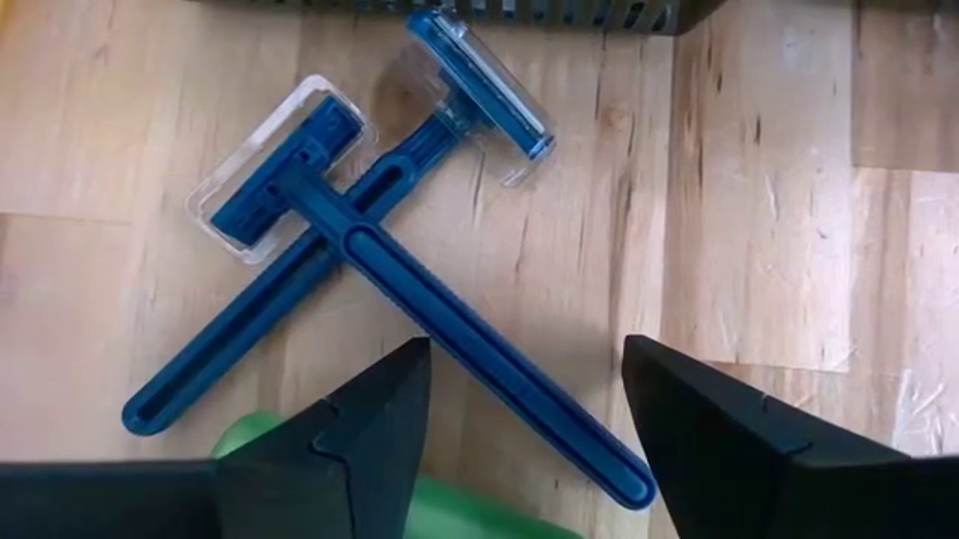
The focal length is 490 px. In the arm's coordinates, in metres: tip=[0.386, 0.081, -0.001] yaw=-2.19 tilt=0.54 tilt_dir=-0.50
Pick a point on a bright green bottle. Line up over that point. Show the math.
Bright green bottle: pixel (448, 502)
Spot straight below the gripper: (536, 353)
Gap right in the image ≈ -0.017 m
Gap up in the image ≈ -0.031 m
Image right, in the arm's axes = (cos(yaw), sin(yaw)) = (cos(-2.19), sin(-2.19)) = (-0.580, -0.814)
Image up, in the arm's axes = (-sin(yaw), cos(yaw)) = (0.814, -0.580)
Move = gap right × image right + gap up × image up = -0.017 × (-0.580, -0.814) + (-0.031) × (0.814, -0.580) = (-0.015, 0.032) m
New position = tip + move = (0.386, 0.081) + (-0.015, 0.032) = (0.371, 0.113) m
Distance to move = √((-0.015)² + 0.032²) = 0.035 m
Already lined up (within 0.02 m)? 0.035 ≥ 0.02, so no
